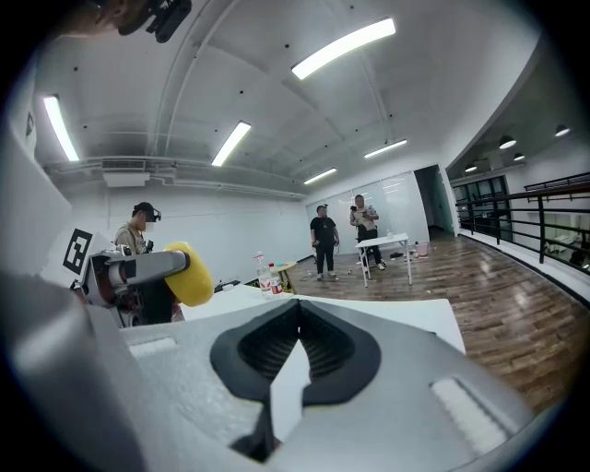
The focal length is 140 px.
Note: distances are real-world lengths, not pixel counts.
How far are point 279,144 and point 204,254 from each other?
3.447 meters

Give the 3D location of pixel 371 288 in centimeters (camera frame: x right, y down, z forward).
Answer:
(111.5, 86.9, 198.5)

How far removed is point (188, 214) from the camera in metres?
2.776

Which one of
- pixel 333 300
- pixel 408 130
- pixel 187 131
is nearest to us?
pixel 333 300

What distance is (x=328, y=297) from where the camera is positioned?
206.4 centimetres

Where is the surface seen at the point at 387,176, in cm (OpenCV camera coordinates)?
(280.8, -185.1, 393.9)

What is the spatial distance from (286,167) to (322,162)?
4.402ft

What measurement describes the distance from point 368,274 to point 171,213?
14.323ft

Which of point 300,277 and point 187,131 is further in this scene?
point 300,277

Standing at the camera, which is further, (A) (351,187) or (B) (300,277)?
(A) (351,187)

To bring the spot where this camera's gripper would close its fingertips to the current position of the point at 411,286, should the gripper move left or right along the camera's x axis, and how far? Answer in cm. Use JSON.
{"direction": "right", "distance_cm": 158.1}

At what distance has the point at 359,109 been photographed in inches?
97.28

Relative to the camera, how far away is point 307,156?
4.347 meters

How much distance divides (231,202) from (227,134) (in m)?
1.825

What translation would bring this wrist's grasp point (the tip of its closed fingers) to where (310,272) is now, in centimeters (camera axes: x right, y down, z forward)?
(24.3, 100.1, 354.5)

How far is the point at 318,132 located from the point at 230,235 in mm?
3636

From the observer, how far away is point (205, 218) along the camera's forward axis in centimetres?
307.2

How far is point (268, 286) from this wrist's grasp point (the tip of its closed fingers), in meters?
0.772

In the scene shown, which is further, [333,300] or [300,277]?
[300,277]

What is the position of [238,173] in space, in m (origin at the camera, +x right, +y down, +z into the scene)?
(-1.870, -1.764, 3.735)

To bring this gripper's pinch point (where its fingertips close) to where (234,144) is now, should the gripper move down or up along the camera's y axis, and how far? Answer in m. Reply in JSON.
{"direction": "up", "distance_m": 1.477}

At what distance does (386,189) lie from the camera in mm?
4033

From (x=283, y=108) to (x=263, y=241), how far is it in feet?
11.563

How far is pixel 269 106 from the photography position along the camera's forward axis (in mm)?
2078

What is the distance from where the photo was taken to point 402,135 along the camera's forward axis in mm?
3341

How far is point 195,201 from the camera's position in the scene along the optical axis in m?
2.943

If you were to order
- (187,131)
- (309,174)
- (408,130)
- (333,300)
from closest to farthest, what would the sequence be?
(333,300) < (187,131) < (408,130) < (309,174)
